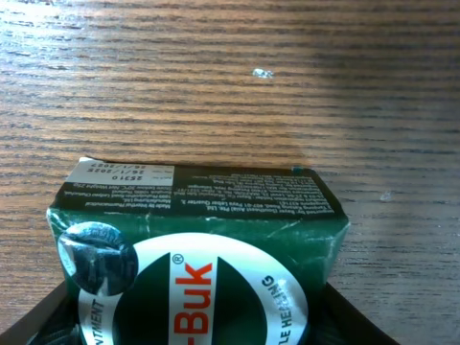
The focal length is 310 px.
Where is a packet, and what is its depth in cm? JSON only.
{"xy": [198, 245], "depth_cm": 6.5}
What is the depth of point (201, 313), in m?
0.072
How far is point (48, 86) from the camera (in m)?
0.075
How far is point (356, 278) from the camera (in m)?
0.104
